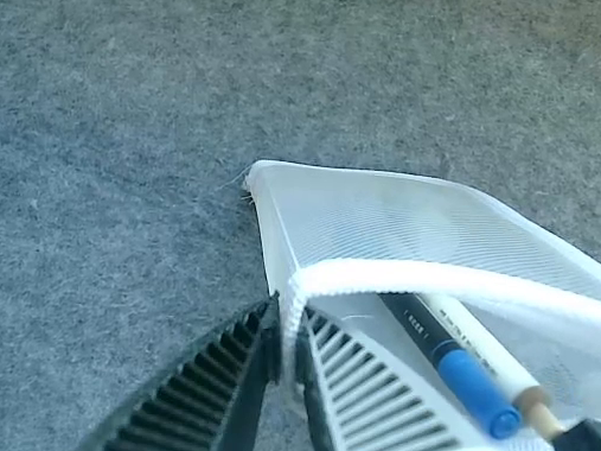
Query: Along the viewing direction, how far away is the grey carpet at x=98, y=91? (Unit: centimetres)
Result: 31.9
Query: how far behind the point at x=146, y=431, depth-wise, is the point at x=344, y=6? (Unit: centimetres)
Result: 26.7
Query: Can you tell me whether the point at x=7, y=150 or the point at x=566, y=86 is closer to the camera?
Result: point at x=7, y=150
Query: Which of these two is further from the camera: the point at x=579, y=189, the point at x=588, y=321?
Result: point at x=579, y=189
